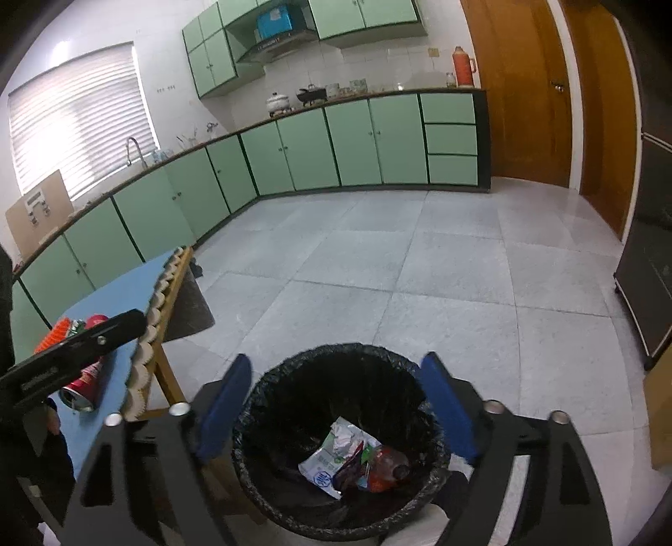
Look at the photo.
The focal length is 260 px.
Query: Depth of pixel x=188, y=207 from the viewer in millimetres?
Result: roughly 1766 millimetres
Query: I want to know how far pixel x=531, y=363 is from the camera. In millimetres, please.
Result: roughly 613 millimetres
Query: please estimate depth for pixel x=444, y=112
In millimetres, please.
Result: roughly 1351 millimetres
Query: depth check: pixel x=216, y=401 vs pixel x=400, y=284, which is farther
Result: pixel x=400, y=284
